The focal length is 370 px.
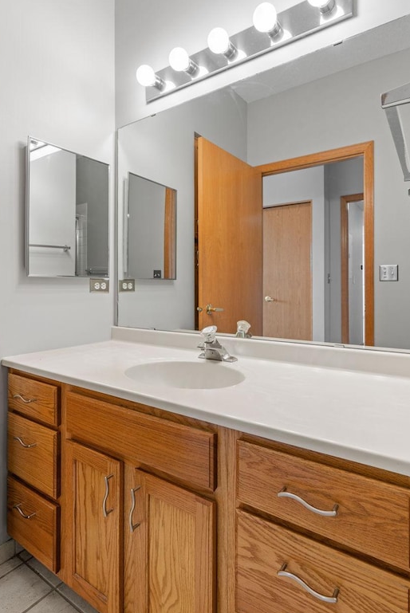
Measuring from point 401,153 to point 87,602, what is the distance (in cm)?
171

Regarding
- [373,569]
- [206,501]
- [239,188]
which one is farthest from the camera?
[239,188]

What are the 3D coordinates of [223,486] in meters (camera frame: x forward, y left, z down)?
(0.87, -0.04, 0.41)

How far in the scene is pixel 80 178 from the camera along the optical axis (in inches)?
66.5

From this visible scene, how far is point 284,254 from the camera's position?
1413 millimetres

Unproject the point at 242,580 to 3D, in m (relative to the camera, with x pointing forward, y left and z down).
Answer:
(0.84, -0.08, 0.59)

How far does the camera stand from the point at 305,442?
0.72m

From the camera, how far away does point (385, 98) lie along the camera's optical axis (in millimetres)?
723

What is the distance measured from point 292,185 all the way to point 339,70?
0.41 m

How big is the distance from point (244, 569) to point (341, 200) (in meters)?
1.11

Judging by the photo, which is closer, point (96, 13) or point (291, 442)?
point (291, 442)

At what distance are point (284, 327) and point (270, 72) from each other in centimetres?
98

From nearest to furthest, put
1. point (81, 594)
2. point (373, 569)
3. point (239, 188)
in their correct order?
point (373, 569), point (81, 594), point (239, 188)

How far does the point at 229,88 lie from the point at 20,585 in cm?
207

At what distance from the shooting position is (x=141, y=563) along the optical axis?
1047 millimetres

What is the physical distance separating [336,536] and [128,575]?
679 millimetres

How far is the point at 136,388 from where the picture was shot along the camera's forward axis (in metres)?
1.04

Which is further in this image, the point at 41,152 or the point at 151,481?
the point at 41,152

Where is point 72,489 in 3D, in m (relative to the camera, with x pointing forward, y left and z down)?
(1.23, 0.43, 0.58)

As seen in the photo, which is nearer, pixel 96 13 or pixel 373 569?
pixel 373 569

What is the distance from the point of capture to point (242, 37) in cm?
140

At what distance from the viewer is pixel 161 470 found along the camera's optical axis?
99 cm

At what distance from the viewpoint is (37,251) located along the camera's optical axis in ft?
5.04
